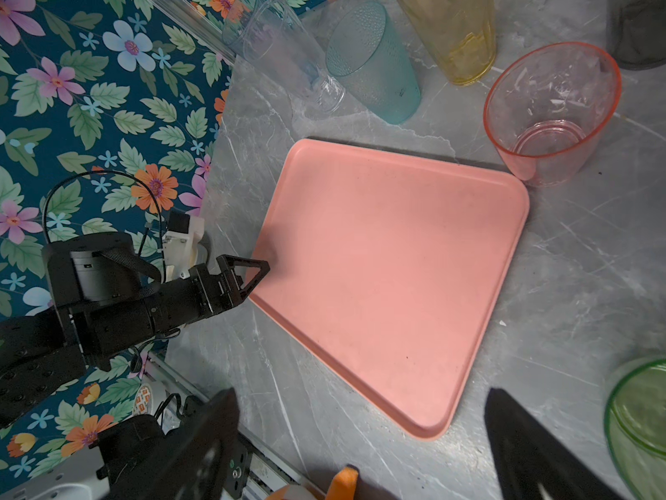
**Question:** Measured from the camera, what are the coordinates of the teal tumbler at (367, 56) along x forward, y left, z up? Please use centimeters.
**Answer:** 27.6, -1.4, 17.2

